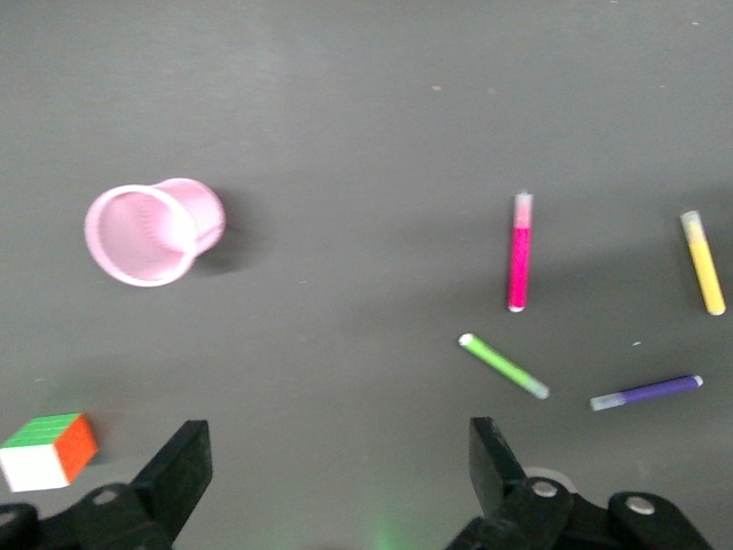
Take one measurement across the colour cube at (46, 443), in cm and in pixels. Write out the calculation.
Physical size ≈ 8.4 cm
Endpoints: (44, 418), (52, 488)
Size in the image = √((52 − 44)² + (488 − 418)²) = 70 px
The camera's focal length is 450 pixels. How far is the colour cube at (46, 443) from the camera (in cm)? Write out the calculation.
Depth = focal length × physical size / size in the image = 450 × 8.4 / 70 = 54.0 cm
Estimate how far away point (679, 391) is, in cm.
54.4
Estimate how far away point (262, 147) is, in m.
0.454
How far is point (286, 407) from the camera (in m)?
0.552
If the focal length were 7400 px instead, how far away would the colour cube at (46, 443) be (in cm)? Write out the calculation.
Depth = focal length × physical size / size in the image = 7400 × 8.4 / 70 = 888.0 cm
